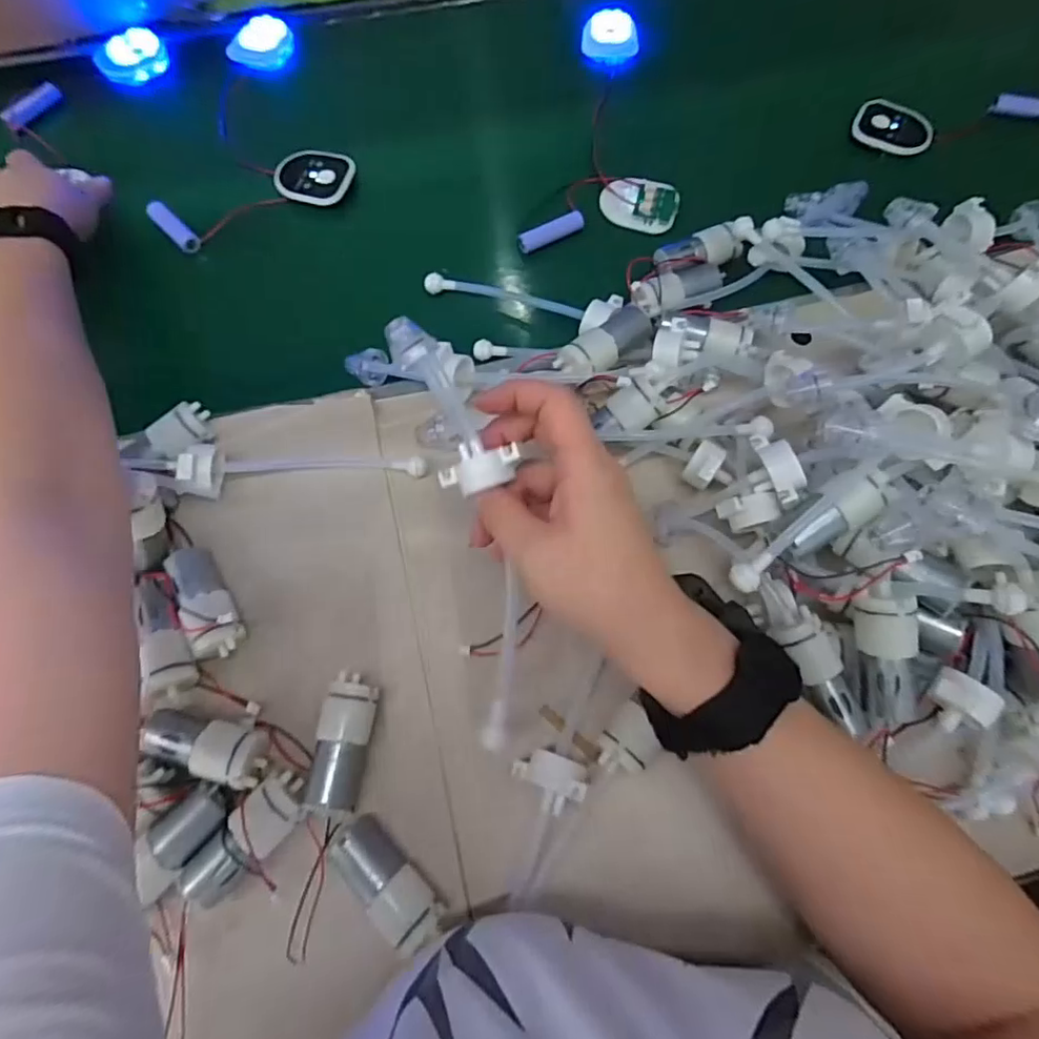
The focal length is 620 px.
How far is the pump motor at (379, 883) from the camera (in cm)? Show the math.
Edge pixels: (342, 822), (427, 940)
True span ≈ 6.9 cm
Apparent span = √((427 - 342)² + (940 - 822)²) = 145 px
Distance = focal length · true span / apparent span = 620 · 6.9 / 145 = 29.5 cm
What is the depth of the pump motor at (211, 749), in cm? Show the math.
Edge pixels: (140, 737), (266, 761)
True span ≈ 6.5 cm
Apparent span = √((266 - 140)² + (761 - 737)²) = 128 px
Distance = focal length · true span / apparent span = 620 · 6.5 / 128 = 31.5 cm
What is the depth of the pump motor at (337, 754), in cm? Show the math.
Edge pixels: (357, 673), (328, 817)
True span ≈ 7.5 cm
Apparent span = √((357 - 328)² + (817 - 673)²) = 147 px
Distance = focal length · true span / apparent span = 620 · 7.5 / 147 = 31.6 cm
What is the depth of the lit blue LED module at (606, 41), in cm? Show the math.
Edge pixels: (610, 7), (610, 67)
True span ≈ 5.4 cm
Apparent span = 67 - 7 = 60 px
Distance = focal length · true span / apparent span = 620 · 5.4 / 60 = 55.8 cm
